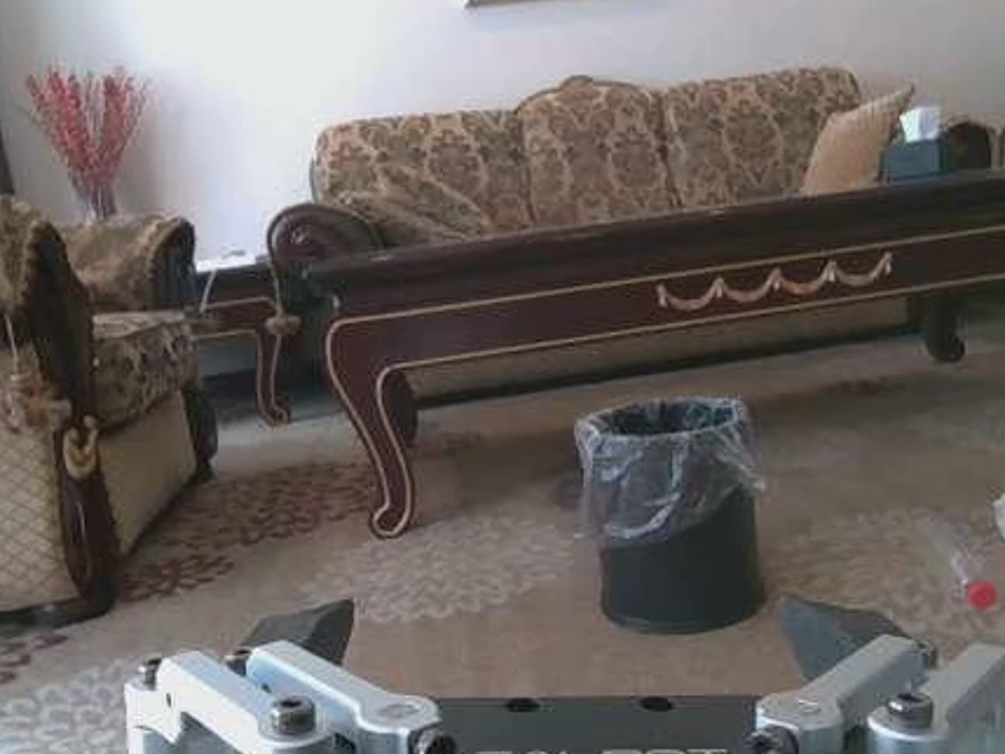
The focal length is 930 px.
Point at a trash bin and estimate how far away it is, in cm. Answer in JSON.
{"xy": [671, 492], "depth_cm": 113.2}
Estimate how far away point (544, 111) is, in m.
3.38
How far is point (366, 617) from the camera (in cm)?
135.9
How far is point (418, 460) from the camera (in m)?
2.24
